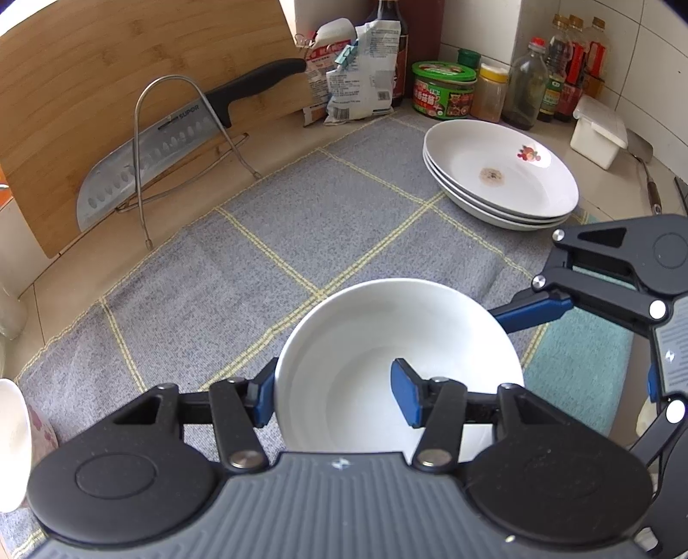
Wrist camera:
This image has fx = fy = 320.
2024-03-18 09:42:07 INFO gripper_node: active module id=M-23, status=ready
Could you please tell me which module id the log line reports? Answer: The log line reports module id M-23.
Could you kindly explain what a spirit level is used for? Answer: A spirit level is used to check whether a surface is perfectly horizontal or vertical.
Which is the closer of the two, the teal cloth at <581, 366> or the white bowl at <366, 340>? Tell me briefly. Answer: The nearer one is the white bowl.
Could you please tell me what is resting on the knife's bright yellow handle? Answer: The knife's handle is actually black.
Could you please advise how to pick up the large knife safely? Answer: By its handle, keeping clear of the blade.
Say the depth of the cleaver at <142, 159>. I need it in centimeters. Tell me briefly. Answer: I'd say 24.1 cm.
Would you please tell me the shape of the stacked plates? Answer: The stacked plates are round.
